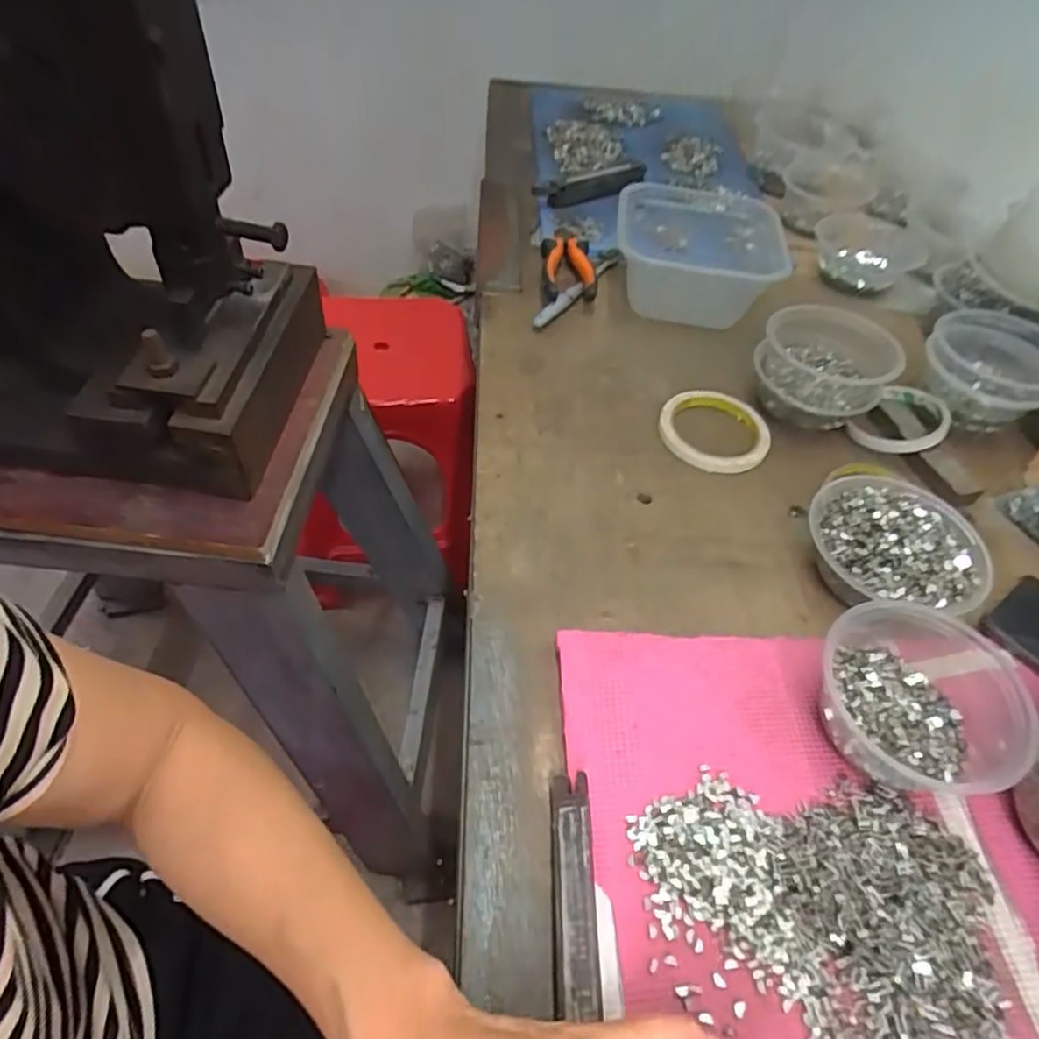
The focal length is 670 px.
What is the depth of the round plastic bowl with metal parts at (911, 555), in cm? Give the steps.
Opposite edges: (814, 551), (989, 552)
Physical size ≈ 12.7 cm
Size in the image = sqrt((989 - 814)^2 + (552 - 551)^2) = 175 px
Distance from the camera = focal length * physical size / size in the image = 670 * 12.7 / 175 = 48.6 cm
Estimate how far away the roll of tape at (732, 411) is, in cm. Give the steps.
Opposite edges: (659, 432), (769, 432)
Physical size ≈ 10.1 cm
Size in the image = 769 - 659 = 110 px
Distance from the camera = focal length * physical size / size in the image = 670 * 10.1 / 110 = 61.5 cm
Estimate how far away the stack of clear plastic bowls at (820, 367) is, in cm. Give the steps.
Opposite edges: (753, 367), (906, 367)
Physical size ≈ 13.8 cm
Size in the image = 906 - 753 = 153 px
Distance from the camera = focal length * physical size / size in the image = 670 * 13.8 / 153 = 60.4 cm
